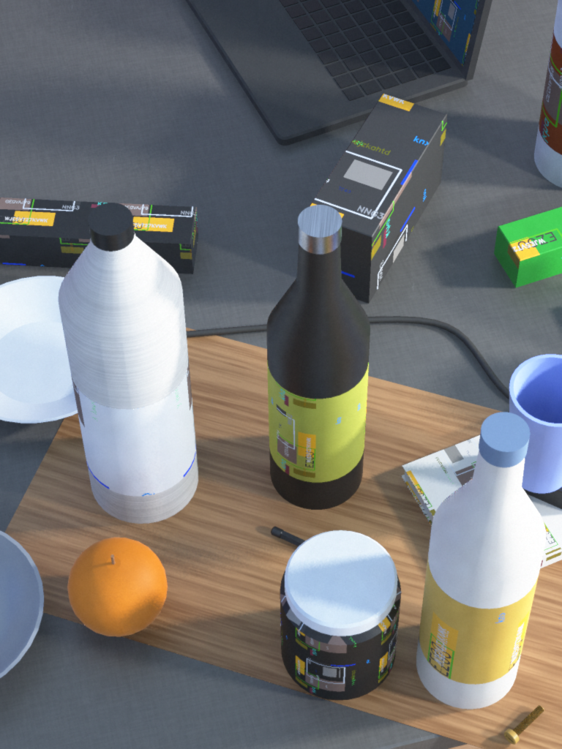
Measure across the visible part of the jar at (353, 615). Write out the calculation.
Physical size ≈ 8.4 cm
Edge pixels: (280, 615), (399, 615)
Apparent size = 399 − 280 = 119 px
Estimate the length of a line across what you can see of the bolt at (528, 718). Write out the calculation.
Physical size ≈ 3.7 cm
Edge pixels: (507, 740), (541, 706)
Apparent size = √((541 − 507)² + (740 − 706)²) = 48 px
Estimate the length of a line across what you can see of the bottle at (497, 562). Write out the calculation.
Physical size ≈ 7.4 cm
Edge pixels: (428, 550), (538, 570)
Apparent size = √((538 − 428)² + (570 − 550)²) = 112 px
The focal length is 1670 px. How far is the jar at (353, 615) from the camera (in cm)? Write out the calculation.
Depth = focal length × physical size / apparent size = 1670 × 8.4 / 119 = 117.9 cm
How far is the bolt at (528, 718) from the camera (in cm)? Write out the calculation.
Depth = focal length × physical size / apparent size = 1670 × 3.7 / 48 = 128.7 cm
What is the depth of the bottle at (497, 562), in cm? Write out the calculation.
Depth = focal length × physical size / apparent size = 1670 × 7.4 / 112 = 110.3 cm
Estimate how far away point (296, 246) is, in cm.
151.9
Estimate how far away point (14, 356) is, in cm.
143.8
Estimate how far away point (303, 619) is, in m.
1.168
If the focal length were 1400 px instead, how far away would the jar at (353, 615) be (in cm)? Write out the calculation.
Depth = focal length × physical size / apparent size = 1400 × 8.4 / 119 = 98.8 cm
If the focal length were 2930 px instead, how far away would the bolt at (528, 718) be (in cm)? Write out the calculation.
Depth = focal length × physical size / apparent size = 2930 × 3.7 / 48 = 225.9 cm
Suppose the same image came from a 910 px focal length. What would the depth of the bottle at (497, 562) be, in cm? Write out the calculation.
Depth = focal length × physical size / apparent size = 910 × 7.4 / 112 = 60.1 cm
